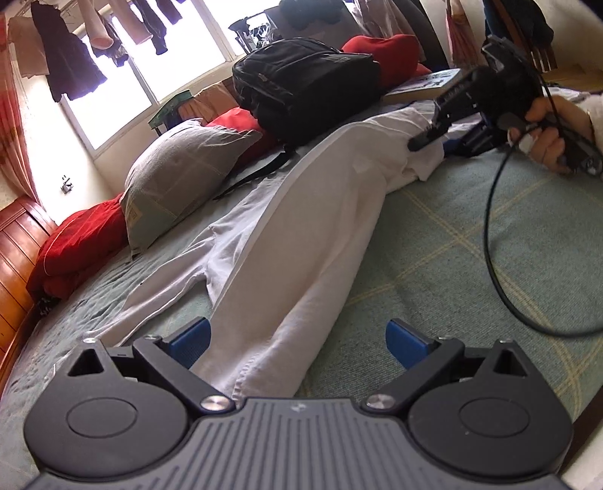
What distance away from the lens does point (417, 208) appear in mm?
258

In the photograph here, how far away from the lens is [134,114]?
6.472ft

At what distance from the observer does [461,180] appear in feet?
0.832

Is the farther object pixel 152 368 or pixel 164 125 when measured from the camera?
pixel 164 125

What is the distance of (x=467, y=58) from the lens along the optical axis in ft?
4.483

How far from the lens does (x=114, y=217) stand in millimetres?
760

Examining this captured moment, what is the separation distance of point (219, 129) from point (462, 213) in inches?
27.97

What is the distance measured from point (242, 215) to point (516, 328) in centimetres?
40.8

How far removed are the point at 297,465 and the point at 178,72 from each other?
2.690 metres

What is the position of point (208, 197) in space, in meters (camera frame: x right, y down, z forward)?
(-0.222, -0.143, 0.665)

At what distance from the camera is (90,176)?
1905 millimetres

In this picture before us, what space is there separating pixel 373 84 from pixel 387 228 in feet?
1.878

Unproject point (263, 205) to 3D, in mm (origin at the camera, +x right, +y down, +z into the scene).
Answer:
(-56, -79, 443)

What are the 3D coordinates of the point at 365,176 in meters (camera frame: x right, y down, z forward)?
(0.065, -0.076, 0.261)

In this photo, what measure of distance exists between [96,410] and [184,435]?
25 millimetres

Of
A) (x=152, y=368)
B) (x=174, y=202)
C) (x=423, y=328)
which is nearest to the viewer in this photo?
(x=152, y=368)

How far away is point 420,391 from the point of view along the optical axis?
0.209 feet

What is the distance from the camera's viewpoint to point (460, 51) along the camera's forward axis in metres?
1.365

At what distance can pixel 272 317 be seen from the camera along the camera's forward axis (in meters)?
0.203

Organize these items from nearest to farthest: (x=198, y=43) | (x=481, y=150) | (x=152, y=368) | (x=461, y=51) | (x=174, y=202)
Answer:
(x=152, y=368) → (x=481, y=150) → (x=174, y=202) → (x=461, y=51) → (x=198, y=43)

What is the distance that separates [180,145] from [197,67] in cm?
191.0

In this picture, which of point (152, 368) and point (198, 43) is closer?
point (152, 368)

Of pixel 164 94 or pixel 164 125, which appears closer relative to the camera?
pixel 164 125
